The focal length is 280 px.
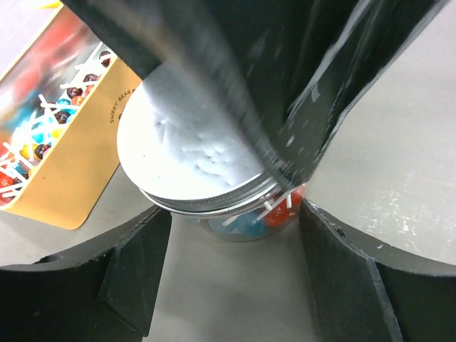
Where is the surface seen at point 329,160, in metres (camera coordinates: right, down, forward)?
(0.056, -0.006, 0.160)

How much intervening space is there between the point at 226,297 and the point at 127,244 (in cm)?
7.7

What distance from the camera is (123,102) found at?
19.7cm

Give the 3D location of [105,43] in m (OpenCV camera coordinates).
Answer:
(-0.055, -0.055, 0.119)

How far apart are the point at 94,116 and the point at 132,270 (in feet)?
0.402

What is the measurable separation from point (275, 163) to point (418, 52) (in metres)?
0.164

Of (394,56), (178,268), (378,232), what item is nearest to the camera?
(394,56)

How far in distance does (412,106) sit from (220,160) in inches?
5.01

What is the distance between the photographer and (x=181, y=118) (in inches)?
4.55

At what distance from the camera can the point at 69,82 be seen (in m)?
0.273

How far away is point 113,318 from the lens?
0.266ft

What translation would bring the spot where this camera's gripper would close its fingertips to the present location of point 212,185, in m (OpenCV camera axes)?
(-0.008, -0.014, -0.052)

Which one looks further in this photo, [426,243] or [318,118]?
[426,243]

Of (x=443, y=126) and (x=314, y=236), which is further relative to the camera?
(x=443, y=126)

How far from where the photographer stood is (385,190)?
144mm

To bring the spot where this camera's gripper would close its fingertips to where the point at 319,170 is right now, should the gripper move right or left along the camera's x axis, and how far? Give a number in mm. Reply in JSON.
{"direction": "right", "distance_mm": 49}

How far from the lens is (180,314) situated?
15.0 centimetres

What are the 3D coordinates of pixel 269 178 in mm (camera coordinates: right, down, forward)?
(14, 3, 100)

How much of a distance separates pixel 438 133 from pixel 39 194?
8.99 inches

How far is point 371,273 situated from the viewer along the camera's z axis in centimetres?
6.9

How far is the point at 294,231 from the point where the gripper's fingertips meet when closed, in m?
0.035

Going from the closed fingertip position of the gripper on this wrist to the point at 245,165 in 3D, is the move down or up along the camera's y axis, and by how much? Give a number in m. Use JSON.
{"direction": "up", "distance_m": 0.021}

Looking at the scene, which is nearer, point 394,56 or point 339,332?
point 394,56

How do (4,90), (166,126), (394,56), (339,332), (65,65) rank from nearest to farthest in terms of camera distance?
(394,56), (339,332), (166,126), (4,90), (65,65)

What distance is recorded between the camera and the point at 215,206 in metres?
0.101

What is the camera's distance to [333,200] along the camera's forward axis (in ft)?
0.493

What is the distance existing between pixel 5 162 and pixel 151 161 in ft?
0.653
